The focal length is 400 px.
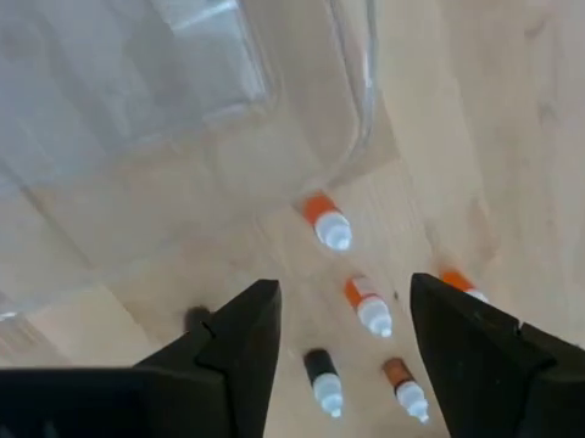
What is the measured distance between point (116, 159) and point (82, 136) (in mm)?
18

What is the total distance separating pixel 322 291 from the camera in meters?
0.260

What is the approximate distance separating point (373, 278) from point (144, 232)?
0.480ft

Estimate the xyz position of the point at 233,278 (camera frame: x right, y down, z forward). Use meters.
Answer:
(-0.036, 0.036, 0.243)

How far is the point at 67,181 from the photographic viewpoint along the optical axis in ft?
0.667

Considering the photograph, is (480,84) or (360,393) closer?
(480,84)

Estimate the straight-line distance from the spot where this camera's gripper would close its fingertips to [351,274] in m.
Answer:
0.154

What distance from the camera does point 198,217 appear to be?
22.4cm

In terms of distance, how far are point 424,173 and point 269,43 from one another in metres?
0.120

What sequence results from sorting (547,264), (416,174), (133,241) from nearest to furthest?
(133,241) → (416,174) → (547,264)

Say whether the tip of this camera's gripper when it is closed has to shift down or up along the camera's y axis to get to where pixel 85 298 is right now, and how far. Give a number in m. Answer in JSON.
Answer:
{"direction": "down", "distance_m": 0.026}

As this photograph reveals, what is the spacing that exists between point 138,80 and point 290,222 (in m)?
0.110

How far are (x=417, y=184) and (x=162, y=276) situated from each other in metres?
0.164

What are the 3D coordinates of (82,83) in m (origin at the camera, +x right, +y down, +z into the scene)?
(-0.099, -0.064, 0.189)

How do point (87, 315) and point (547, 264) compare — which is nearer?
point (87, 315)

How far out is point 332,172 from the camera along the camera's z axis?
23.1 centimetres

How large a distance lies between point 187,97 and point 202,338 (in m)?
0.160

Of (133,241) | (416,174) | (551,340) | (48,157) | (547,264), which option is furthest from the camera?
(547,264)

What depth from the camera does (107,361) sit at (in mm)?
245

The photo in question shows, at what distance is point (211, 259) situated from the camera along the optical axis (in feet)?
0.773

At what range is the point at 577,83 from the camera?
9.52 inches

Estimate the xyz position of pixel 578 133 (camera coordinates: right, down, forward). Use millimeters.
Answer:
(192, -58, 255)

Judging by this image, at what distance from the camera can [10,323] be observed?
22.4 cm

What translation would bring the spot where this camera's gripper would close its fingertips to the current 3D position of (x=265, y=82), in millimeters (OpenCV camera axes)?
(-29, -90, 97)

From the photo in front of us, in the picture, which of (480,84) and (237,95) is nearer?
(237,95)

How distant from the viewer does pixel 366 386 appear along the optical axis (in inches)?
11.75

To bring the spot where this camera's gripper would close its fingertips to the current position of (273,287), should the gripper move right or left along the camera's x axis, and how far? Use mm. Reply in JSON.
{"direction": "left", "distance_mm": 19}
